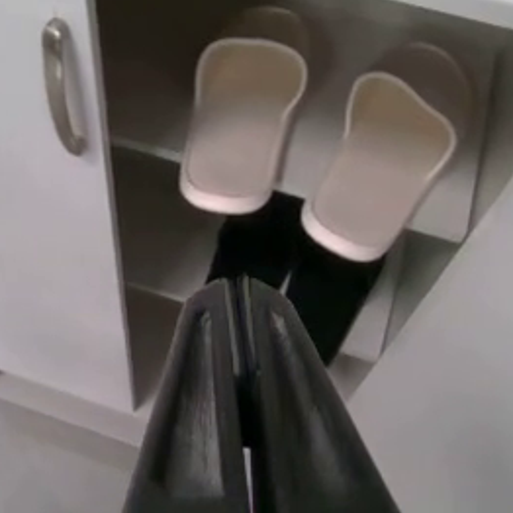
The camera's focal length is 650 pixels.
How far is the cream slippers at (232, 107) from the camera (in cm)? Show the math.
Physical size ≈ 8.5 cm
Edge pixels: (195, 101), (291, 117)
Apparent size = sqrt((291 - 195)^2 + (117 - 101)^2) = 97 px
Depth = focal length * physical size / apparent size = 650 * 8.5 / 97 = 57.0 cm
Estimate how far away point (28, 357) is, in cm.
89.6
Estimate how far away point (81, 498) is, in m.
1.07
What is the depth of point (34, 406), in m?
1.10
